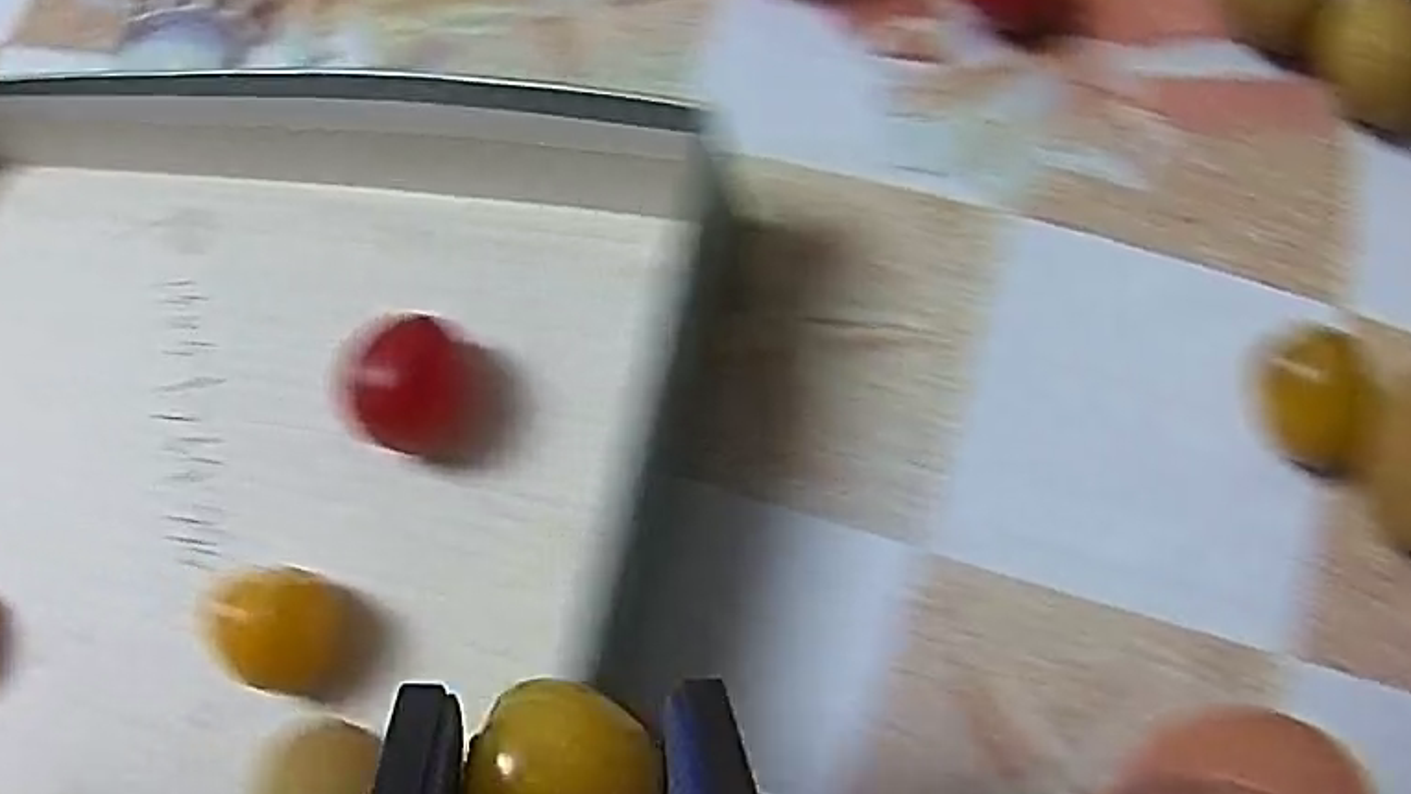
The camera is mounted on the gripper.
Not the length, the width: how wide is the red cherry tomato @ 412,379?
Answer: 2.3 cm
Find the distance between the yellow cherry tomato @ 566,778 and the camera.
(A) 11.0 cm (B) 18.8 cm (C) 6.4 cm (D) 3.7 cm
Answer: (A)
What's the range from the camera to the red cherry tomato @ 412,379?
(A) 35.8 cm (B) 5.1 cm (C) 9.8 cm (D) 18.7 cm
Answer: (D)
